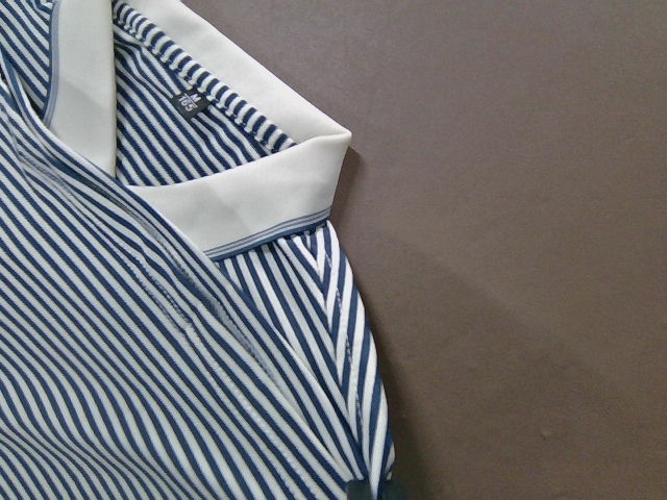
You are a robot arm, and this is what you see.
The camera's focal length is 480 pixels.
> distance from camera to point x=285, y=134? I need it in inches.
8.6
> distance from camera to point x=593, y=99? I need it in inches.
8.1
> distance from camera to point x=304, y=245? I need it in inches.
8.3
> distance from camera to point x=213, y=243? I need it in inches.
8.5
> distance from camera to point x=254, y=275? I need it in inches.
8.3
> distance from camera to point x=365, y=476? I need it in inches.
6.7
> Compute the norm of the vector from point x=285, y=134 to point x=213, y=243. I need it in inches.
2.3
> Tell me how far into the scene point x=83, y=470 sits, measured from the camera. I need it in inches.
8.5
